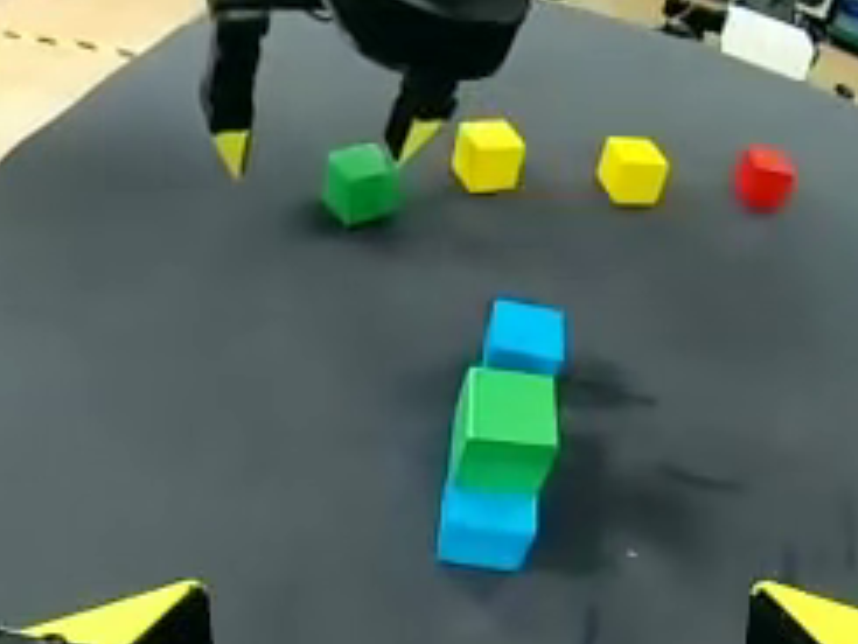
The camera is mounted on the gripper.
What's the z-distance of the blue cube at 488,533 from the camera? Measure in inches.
Depth: 9.6 inches.
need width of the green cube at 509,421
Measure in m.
Around 0.032 metres across.
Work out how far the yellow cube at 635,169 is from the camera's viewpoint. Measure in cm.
It's about 43.3 centimetres away.
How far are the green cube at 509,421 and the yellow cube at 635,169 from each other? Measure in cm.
24.8 centimetres or so.
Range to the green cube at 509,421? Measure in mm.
235 millimetres.
